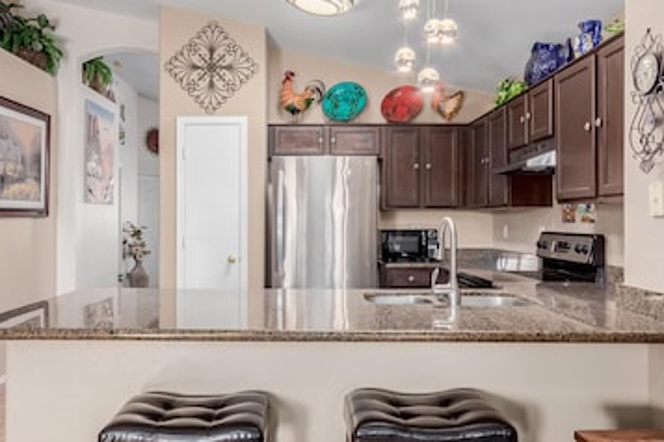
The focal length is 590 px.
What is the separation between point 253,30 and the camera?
182 inches

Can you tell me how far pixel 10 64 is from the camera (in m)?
4.34

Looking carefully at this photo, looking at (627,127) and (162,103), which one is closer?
(627,127)

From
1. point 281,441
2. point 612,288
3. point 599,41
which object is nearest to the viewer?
point 281,441

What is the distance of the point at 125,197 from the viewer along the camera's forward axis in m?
7.28

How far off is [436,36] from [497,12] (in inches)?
45.6

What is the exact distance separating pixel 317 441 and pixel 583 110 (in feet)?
5.92

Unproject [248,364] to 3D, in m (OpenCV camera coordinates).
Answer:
(-0.30, 0.51, 2.15)

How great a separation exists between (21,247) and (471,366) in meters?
3.82

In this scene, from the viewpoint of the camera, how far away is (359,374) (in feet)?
7.07

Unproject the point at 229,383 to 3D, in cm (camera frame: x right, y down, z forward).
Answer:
(-37, 58, 215)

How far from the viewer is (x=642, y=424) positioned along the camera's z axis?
2125 mm

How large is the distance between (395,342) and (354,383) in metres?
0.22

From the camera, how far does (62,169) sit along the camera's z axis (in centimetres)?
508

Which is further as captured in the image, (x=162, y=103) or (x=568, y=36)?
(x=162, y=103)

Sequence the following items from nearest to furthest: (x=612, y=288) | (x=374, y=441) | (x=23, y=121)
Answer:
1. (x=374, y=441)
2. (x=612, y=288)
3. (x=23, y=121)

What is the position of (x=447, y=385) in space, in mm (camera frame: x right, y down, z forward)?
(403, 575, 2144)

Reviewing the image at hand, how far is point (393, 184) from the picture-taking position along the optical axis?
4.93 meters

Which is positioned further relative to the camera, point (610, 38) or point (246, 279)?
point (246, 279)

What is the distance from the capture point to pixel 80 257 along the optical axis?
5337 mm

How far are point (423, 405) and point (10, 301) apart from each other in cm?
370

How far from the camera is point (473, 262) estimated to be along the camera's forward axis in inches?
205

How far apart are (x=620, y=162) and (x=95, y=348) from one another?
209 cm
